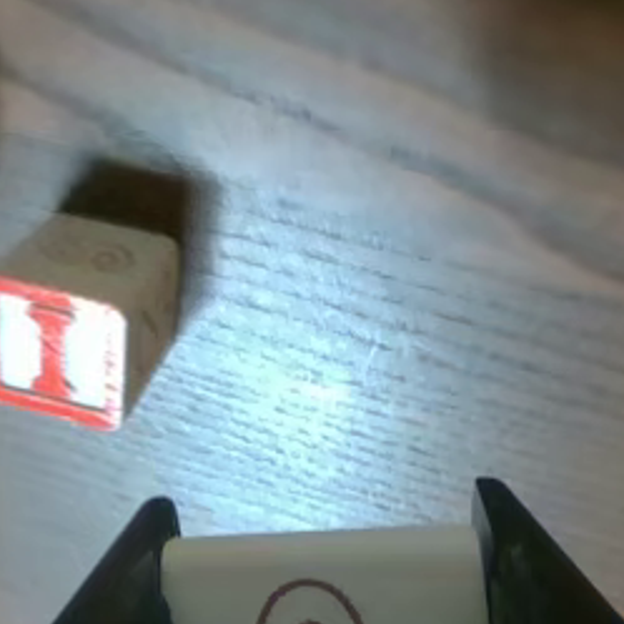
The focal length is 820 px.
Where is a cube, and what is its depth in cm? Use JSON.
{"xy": [78, 296], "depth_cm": 15.0}
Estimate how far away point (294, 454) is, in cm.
19.4
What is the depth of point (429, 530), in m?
0.080
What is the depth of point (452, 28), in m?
0.144
